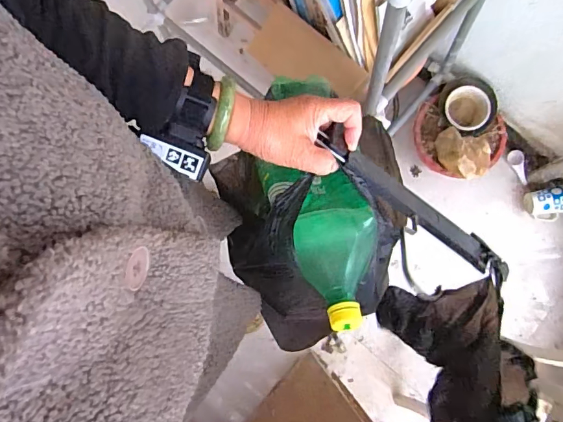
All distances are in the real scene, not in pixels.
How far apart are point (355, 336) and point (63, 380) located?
1.133 metres

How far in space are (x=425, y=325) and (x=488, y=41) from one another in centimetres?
87.4

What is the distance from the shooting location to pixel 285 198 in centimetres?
44.8

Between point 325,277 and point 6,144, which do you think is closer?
point 6,144

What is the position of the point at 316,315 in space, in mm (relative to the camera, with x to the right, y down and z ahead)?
(43, 127, 527)

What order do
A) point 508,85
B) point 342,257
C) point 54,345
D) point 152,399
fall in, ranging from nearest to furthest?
point 54,345, point 152,399, point 342,257, point 508,85

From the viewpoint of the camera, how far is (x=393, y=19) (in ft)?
1.736

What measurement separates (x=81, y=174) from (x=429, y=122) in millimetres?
1144

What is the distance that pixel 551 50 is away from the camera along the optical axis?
1020 millimetres

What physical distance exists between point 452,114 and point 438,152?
121mm

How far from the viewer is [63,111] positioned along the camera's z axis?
217 mm

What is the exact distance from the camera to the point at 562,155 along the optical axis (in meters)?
1.165

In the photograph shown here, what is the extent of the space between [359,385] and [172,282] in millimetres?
1105

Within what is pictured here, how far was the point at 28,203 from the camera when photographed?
19.4 cm

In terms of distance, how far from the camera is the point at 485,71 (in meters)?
1.168

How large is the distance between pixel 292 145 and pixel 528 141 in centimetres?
108.7

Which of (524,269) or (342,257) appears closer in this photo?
(342,257)

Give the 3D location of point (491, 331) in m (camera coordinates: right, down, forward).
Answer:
(0.239, 0.137, 0.488)

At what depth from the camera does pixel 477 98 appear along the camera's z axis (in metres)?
1.168

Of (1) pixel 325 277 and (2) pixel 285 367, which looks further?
(2) pixel 285 367

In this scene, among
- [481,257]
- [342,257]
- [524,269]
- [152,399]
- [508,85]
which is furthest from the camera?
[524,269]

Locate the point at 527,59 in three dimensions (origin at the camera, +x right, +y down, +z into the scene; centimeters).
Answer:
(62.1, -38.2, 107.4)

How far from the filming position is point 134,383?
212 mm
